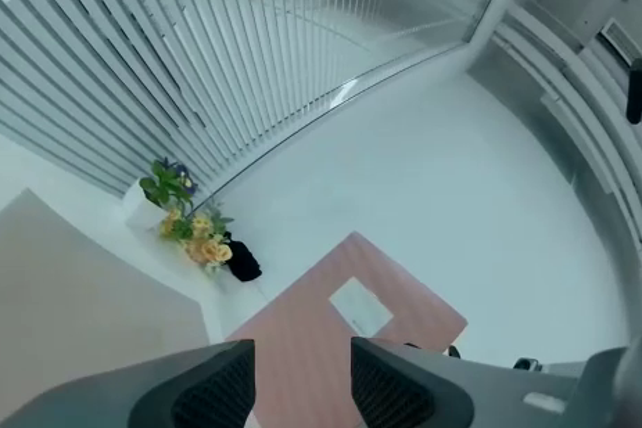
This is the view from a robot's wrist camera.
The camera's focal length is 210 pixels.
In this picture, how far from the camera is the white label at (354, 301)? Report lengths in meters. About 0.305 m
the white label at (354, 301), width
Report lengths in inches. About 2.2 in
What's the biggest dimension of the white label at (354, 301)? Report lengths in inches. About 3.4 in
